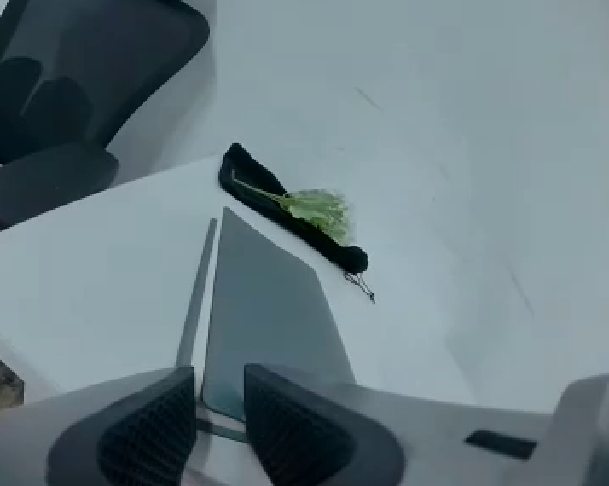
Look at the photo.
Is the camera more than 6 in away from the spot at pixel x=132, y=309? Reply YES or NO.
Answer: NO
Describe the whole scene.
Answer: A gripper with two dark, textured fingers is held over a pale surface with a flat grey-green item on it. Beyond that lies a long black pouch with a drawstring and a leafy green item resting on top. Part of a dark chair shows at the upper left.
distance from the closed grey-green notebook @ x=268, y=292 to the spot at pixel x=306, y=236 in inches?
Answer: My estimate is 10.3 in.
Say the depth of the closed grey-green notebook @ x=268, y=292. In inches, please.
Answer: Close to 8.6 in.
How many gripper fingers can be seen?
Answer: Two
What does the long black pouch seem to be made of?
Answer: Soft fabric
